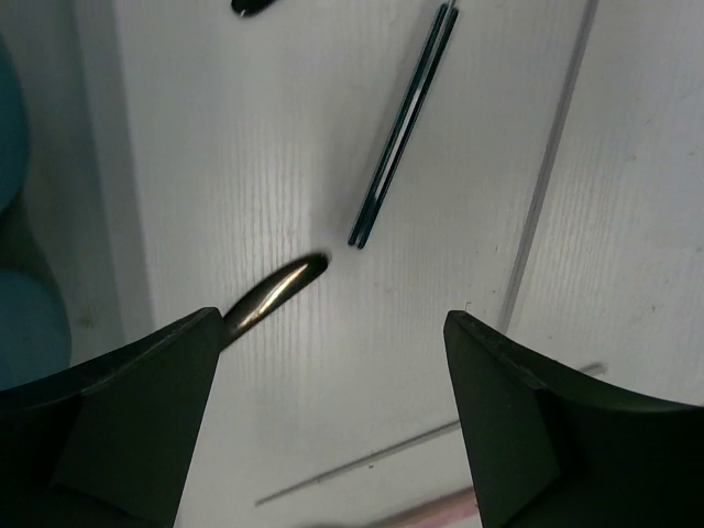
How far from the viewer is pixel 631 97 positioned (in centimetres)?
19.6

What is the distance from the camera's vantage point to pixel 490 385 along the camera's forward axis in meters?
0.10

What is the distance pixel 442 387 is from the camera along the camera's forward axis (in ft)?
0.82

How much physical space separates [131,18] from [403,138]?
143mm

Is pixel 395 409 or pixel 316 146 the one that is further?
pixel 395 409

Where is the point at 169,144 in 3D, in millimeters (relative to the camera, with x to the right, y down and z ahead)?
(-92, -65, 221)

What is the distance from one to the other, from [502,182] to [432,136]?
41mm

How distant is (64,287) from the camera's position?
25.0 cm

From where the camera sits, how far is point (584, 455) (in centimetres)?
6.3

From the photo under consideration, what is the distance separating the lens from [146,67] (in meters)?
0.21

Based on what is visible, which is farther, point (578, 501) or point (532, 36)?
point (532, 36)

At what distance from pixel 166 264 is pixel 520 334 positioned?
0.658 feet

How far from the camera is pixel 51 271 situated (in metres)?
0.25

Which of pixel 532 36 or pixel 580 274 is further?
pixel 580 274

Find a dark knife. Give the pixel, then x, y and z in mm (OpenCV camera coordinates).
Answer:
[276,295], at (-39, 14, 237)

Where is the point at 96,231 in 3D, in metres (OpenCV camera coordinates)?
(-0.141, -0.022, 0.238)

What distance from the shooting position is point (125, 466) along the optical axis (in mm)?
87

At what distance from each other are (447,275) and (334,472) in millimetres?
148
